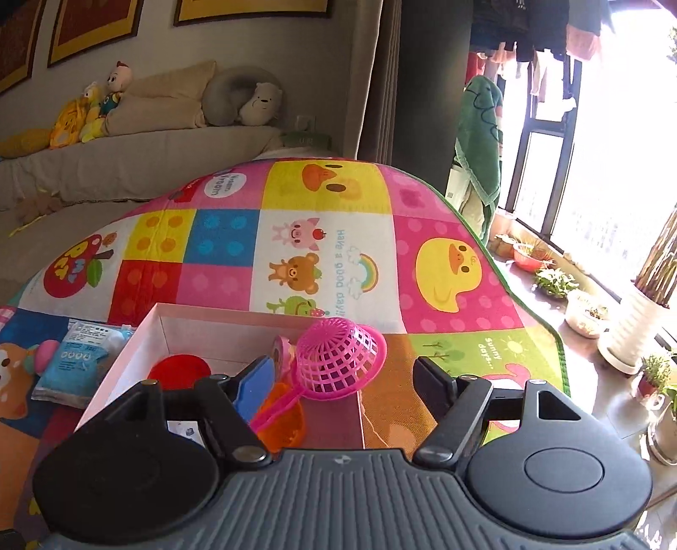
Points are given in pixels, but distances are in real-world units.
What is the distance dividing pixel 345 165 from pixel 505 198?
116.85 inches

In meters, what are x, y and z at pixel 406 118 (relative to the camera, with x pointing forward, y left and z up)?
(0.827, -0.191, 0.495)

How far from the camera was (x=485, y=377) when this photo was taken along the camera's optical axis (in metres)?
0.345

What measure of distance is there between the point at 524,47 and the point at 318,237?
179.8 cm

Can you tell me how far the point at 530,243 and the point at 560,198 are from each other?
47.8 centimetres

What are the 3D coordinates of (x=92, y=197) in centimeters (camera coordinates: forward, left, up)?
(99.8, 106.8, 37.8)

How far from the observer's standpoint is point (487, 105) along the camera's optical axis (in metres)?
1.128

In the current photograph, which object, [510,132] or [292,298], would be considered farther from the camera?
[510,132]

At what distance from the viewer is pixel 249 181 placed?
0.489 metres

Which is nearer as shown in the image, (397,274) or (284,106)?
(397,274)

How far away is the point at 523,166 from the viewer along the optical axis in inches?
102.07

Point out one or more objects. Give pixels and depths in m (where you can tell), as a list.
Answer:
- blue packet (76, 360): 0.216 m
- sofa (126, 152): 0.954 m
- pink strainer (342, 360)

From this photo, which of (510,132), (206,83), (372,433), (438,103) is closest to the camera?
(372,433)

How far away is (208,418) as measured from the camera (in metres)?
0.069

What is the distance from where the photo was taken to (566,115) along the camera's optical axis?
5.884ft

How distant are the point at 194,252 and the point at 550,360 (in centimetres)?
52.6

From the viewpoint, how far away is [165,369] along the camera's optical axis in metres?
0.271

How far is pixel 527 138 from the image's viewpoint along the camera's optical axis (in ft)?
8.051
